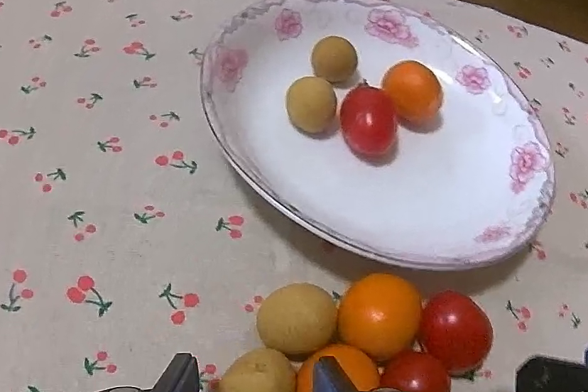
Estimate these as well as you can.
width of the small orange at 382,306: 33 mm
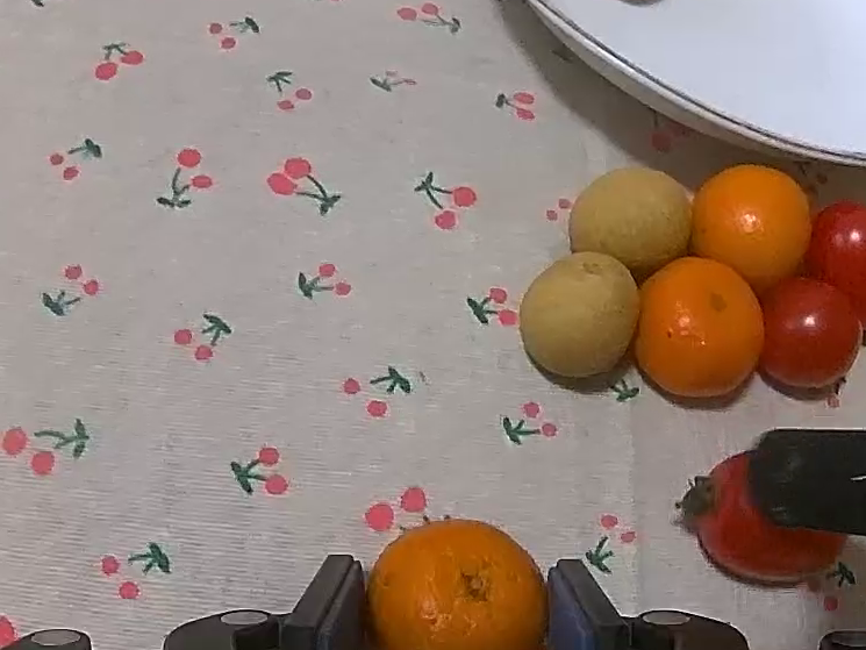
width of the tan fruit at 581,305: 27 mm
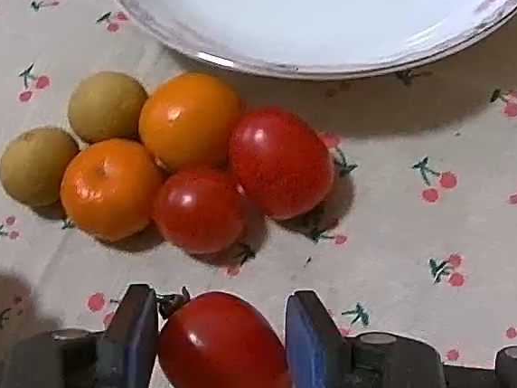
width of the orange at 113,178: 32 mm
